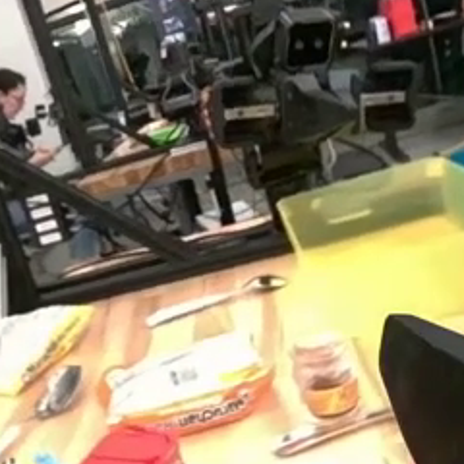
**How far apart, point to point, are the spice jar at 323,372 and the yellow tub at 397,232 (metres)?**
~0.347 metres.

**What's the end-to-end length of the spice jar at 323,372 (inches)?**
~2.1 inches.

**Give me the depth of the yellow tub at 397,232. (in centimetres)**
~69.6 centimetres.

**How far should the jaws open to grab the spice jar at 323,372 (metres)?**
~0.036 metres.

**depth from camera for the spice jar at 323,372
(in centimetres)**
~40.8 centimetres.

